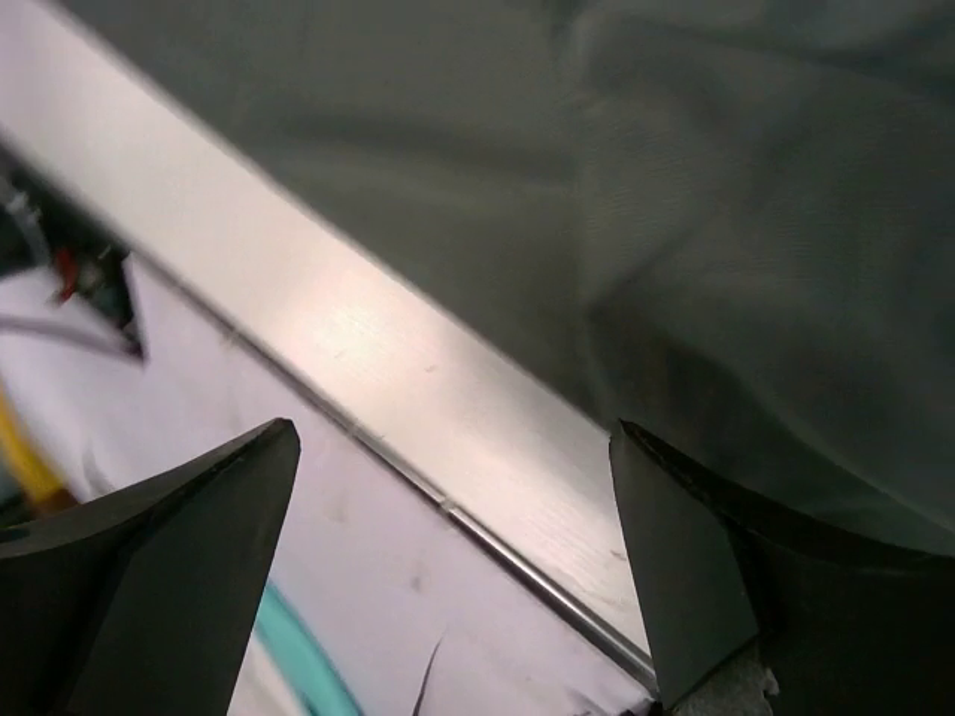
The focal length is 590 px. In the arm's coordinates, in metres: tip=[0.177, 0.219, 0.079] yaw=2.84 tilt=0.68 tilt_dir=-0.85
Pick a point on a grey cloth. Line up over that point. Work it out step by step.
Grey cloth: pixel (684, 202)
Going straight down, the gripper lands at: (574, 330)
Offset right in the image ≈ 0.029 m
Offset up in the image ≈ 0.049 m
Image right, in the arm's axes = (cos(yaw), sin(yaw)) = (cos(2.84), sin(2.84)) = (-0.955, 0.297)
Image up, in the arm's axes = (-sin(yaw), cos(yaw)) = (-0.297, -0.955)
Move = offset right × image right + offset up × image up = 0.029 × (-0.955, 0.297) + 0.049 × (-0.297, -0.955) = (-0.042, -0.038) m
Target = tip + move = (0.177, 0.219) + (-0.042, -0.038) = (0.135, 0.181) m
Distance to move = √((-0.042)² + (-0.038)²) = 0.057 m
Lined up to begin with (within 0.02 m)? 0.057 ≥ 0.02, so no
